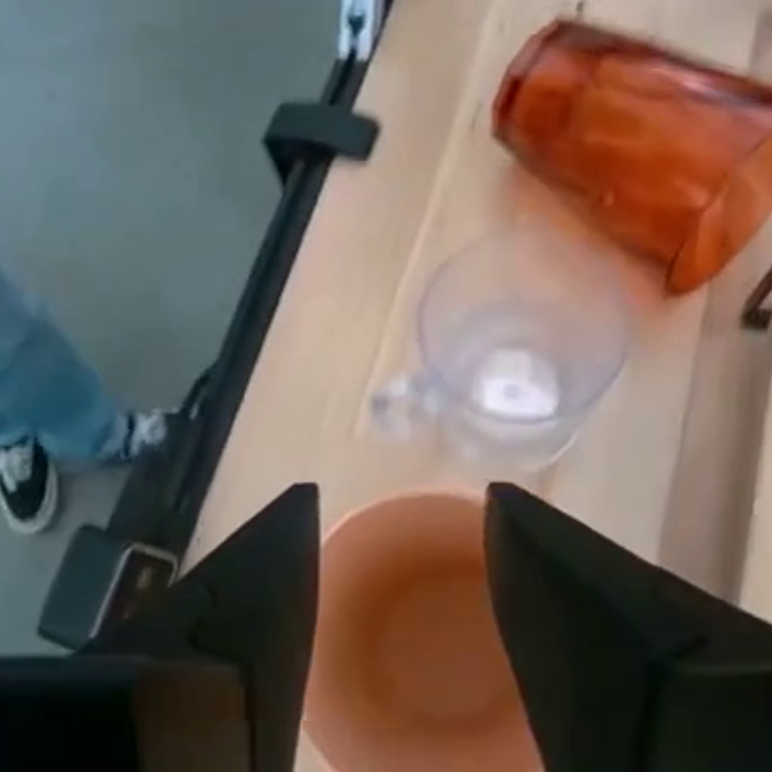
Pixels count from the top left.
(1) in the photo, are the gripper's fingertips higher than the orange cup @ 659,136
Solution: No.
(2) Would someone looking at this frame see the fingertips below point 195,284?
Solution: Yes.
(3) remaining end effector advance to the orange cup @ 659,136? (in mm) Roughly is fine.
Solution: 194 mm.
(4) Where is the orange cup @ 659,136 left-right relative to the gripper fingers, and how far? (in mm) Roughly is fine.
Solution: Right: 112 mm.
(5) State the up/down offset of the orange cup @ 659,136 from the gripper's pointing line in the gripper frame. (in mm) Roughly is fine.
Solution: Up: 53 mm.
